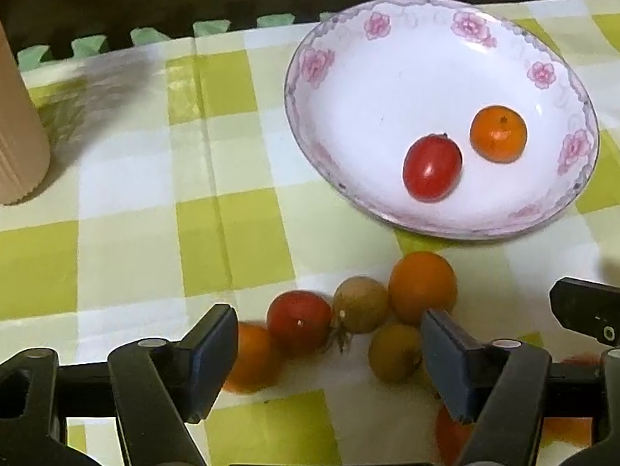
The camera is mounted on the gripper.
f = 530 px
Suppose a robot labels objects in order along a horizontal pass, and the red tomato near (430,173) gets an earlier label than the red fruit near (300,317). Did it start at the left or right?
Right
If the red fruit near (300,317) were mistakenly moved to exactly where the small orange near (497,135) is, would it shift to the left or right?
Right
Were the photo printed and hung upside down on a wall, which of the red tomato near (430,173) or the red fruit near (300,317) would be seen nearer the floor?
The red tomato
After spinning the image half a turn, is the red tomato near (430,173) on the right-hand side?
No
Scanning the photo from its right edge to its left, does the centre come after or before the small orange near (497,135)?
After
